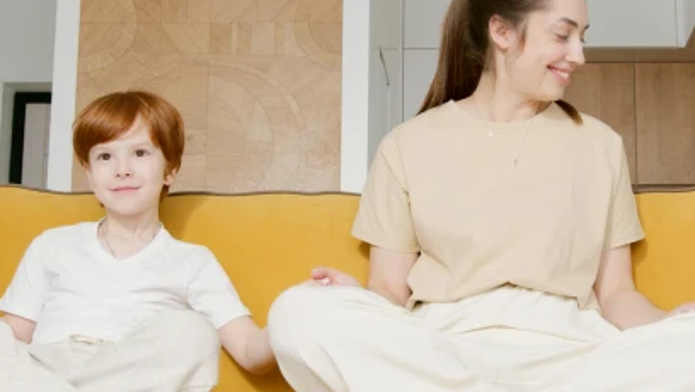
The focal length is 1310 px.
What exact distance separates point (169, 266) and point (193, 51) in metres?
1.74

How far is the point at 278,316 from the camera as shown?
176cm

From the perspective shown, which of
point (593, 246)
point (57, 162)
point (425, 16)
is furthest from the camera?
point (425, 16)

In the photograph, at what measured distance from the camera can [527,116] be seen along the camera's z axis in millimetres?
2209

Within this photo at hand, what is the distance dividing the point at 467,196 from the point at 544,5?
1.14ft

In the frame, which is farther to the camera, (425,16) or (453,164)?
(425,16)

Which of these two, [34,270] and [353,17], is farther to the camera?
[353,17]

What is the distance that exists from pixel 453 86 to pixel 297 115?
137 centimetres

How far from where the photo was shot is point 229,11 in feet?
12.2

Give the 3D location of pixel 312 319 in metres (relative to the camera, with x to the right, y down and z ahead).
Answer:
(-0.04, 0.16, 1.70)

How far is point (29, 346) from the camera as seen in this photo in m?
2.01

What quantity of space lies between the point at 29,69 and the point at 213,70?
264 centimetres

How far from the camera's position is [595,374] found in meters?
1.63

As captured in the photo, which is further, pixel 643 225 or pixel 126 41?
pixel 126 41

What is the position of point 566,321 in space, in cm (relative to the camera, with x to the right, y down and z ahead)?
(33, 19, 195)

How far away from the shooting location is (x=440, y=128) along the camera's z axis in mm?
2197

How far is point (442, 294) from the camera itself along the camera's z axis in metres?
2.03

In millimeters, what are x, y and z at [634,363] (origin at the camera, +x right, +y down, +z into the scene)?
(357, 210, 1611)

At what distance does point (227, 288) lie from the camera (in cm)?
206

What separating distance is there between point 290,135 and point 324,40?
287 millimetres

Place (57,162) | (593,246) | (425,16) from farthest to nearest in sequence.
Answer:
(425,16), (57,162), (593,246)

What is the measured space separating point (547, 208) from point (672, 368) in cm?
50

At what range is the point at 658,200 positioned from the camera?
7.07 feet
